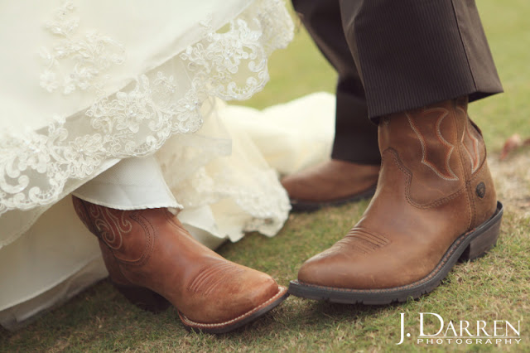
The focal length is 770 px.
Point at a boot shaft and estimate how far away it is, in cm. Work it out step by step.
Position in the image: (441, 157)
Endpoints: (403, 113), (489, 215)
Size in pixels = sqrt((489 - 403)^2 + (215 - 113)^2) = 133 px
Actual size: about 17.6 cm
Depth = focal length * actual size / size in pixels = 770 * 17.6 / 133 = 101.9 cm
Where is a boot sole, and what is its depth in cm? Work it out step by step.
Position in the image: (420, 287)
Endpoints: (292, 294), (498, 236)
Size in pixels = sqrt((498 - 292)^2 + (294 - 236)^2) = 214 px
Actual size: about 27.1 cm
Depth = focal length * actual size / size in pixels = 770 * 27.1 / 214 = 97.5 cm
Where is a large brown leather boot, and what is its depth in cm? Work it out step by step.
Position in the image: (177, 268)
Endpoints: (74, 207), (263, 313)
Size in pixels = sqrt((263 - 74)^2 + (313 - 207)^2) = 217 px
Actual size: about 28.7 cm
Depth = focal length * actual size / size in pixels = 770 * 28.7 / 217 = 101.8 cm
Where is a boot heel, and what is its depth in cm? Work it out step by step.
Position in the image: (484, 237)
Endpoints: (467, 260), (503, 210)
Size in pixels = sqrt((503 - 467)^2 + (260 - 210)^2) = 62 px
Actual size: about 8.3 cm
Depth = focal length * actual size / size in pixels = 770 * 8.3 / 62 = 103.1 cm
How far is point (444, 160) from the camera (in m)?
1.007
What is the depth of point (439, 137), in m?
1.005
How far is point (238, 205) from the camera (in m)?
1.274
